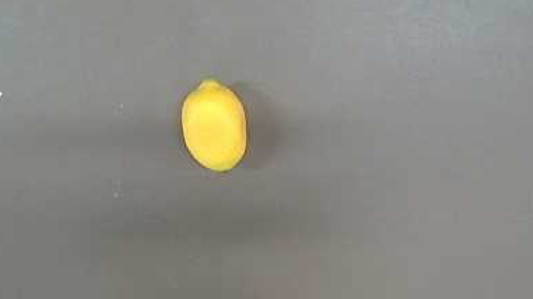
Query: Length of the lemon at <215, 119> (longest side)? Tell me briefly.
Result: About 0.088 m.
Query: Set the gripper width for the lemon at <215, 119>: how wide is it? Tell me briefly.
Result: 0.060 m, roughly.
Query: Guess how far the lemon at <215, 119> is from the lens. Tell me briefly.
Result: Approximately 0.501 m.
